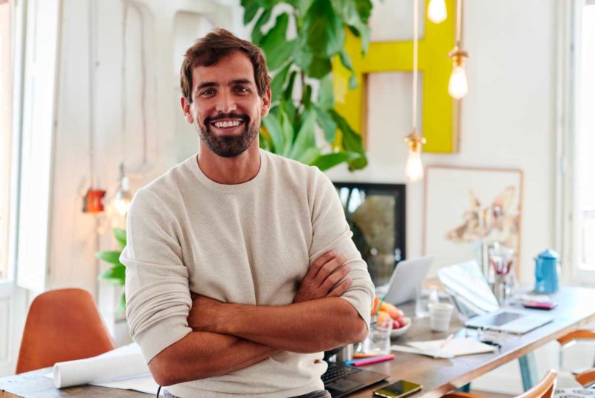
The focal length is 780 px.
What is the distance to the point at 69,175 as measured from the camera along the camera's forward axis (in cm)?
402

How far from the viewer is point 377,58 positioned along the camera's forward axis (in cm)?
505

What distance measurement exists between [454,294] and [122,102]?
2120mm

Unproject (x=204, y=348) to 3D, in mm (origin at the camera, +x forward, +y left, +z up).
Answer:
(1787, 212, -342)

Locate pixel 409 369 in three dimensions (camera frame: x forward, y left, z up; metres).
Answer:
(2.62, -0.38, -0.57)

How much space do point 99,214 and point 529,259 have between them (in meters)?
2.55

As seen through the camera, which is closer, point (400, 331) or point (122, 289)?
point (400, 331)

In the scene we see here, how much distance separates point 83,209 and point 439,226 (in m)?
2.20

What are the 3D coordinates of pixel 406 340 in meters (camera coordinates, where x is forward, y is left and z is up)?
(3.03, -0.42, -0.55)

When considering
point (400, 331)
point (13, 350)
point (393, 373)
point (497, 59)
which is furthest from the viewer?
point (497, 59)

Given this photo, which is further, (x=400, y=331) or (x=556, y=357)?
(x=556, y=357)

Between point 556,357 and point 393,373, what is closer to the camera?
point 393,373

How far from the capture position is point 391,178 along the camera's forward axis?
201 inches

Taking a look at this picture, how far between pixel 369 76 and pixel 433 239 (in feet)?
3.80

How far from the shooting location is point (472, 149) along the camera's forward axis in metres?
4.88

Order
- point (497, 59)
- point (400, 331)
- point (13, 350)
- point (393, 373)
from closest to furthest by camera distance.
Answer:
1. point (393, 373)
2. point (400, 331)
3. point (13, 350)
4. point (497, 59)

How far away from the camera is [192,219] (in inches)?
74.6

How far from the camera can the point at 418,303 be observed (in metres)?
3.50

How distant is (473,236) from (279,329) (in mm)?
3257

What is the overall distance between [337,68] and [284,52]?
1.32 ft

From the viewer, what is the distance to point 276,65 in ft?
15.4

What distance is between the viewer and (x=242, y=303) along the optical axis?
1866 millimetres

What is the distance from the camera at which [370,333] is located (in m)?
2.77
